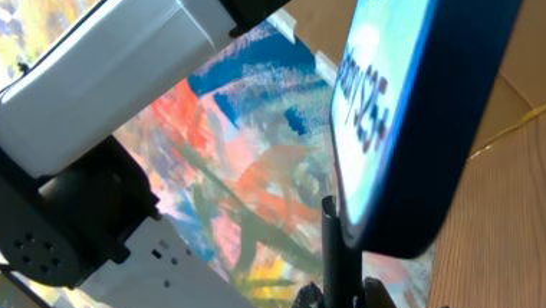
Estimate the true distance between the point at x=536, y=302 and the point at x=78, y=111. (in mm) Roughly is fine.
roughly 468 millimetres
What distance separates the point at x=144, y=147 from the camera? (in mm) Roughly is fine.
roughly 1208 millimetres
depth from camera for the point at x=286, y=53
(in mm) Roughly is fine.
roughly 894 millimetres
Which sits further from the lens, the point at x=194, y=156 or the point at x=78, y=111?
the point at x=194, y=156
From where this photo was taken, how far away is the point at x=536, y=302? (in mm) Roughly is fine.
roughly 465 millimetres
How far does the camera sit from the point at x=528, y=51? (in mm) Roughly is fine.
roughly 685 millimetres
